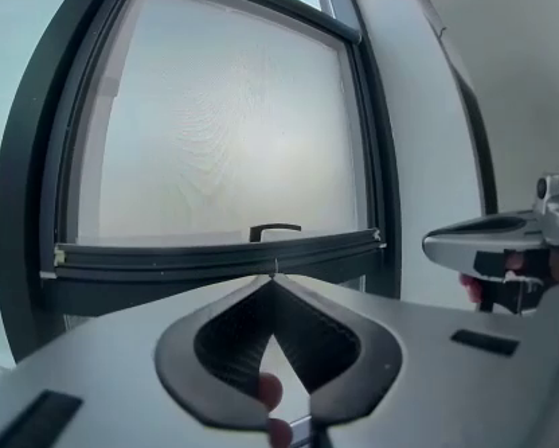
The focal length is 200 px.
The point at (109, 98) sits 30.5 cm from the camera.
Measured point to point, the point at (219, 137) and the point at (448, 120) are 63.1 cm apart.
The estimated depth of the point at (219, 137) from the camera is 43.4 cm.
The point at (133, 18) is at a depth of 27.6 cm.
